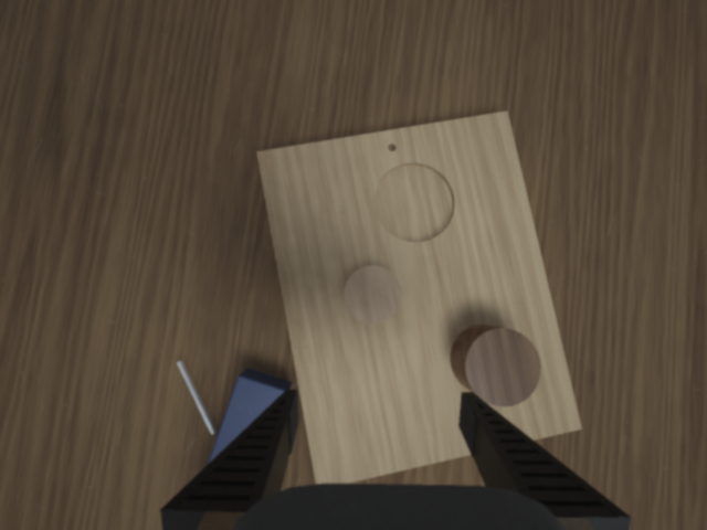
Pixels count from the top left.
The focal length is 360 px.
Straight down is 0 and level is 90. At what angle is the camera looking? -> ~6°.
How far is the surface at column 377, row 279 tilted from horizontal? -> ~0°.
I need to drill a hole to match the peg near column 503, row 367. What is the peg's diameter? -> ~1.6 in.
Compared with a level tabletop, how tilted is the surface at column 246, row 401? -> ~0°.
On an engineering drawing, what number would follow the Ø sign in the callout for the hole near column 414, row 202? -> ~2.0 in.
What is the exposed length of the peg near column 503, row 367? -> ~1.0 in.
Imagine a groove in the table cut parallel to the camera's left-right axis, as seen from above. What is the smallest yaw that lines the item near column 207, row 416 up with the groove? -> ~63°.
